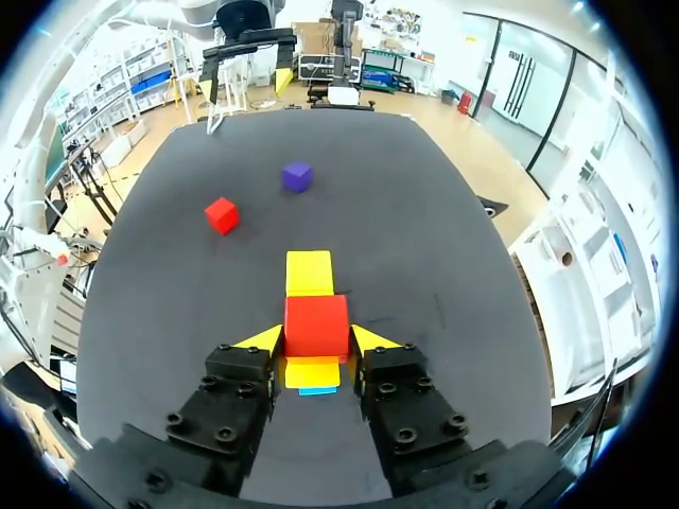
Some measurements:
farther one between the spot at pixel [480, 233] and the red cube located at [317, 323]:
the spot at pixel [480, 233]
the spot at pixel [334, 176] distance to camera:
34 cm
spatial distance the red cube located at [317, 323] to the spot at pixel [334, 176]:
28 cm
